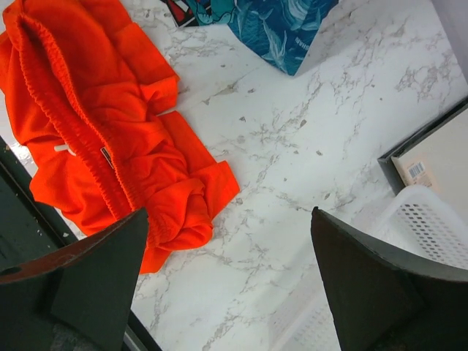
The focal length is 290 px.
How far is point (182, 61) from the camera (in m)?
0.420
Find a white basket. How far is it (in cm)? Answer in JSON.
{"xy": [418, 223], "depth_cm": 46.1}
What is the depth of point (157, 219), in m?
0.377
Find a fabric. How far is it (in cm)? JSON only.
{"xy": [88, 85], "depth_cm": 36.9}
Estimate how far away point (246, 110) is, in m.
0.443
